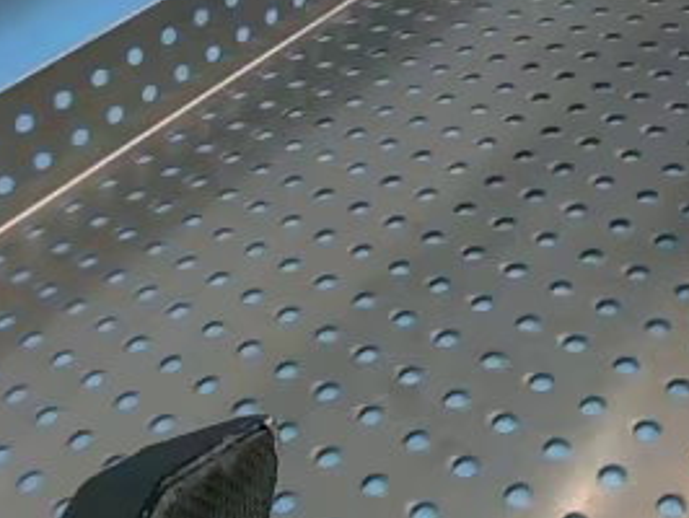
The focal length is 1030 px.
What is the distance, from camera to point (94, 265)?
0.324m

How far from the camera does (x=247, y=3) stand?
1.262ft

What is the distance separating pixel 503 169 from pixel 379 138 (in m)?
0.048

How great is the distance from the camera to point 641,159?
0.304 m

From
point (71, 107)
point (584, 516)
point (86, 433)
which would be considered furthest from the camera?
point (71, 107)

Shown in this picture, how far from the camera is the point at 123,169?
36.1cm

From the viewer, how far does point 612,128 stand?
12.55 inches

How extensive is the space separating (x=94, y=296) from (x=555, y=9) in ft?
0.650

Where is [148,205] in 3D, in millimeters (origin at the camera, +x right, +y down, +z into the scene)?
(-60, -16, 340)

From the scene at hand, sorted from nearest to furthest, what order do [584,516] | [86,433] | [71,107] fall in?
[584,516] < [86,433] < [71,107]

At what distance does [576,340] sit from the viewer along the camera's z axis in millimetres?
258

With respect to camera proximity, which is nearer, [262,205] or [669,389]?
[669,389]

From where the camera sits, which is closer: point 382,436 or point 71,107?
point 382,436

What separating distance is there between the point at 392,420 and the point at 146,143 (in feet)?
0.535

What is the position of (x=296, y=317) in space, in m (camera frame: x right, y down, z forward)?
(-0.012, 0.016, 0.288)

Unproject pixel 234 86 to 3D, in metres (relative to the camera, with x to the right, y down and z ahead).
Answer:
(-0.039, -0.062, 0.387)

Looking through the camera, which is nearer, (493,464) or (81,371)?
(493,464)

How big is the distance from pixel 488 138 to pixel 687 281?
93 mm

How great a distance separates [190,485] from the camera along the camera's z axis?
84 millimetres

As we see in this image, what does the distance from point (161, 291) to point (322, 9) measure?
0.156 meters

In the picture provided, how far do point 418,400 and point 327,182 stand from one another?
0.323 feet

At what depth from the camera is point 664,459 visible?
0.222m

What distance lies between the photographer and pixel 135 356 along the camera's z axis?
29.0 cm
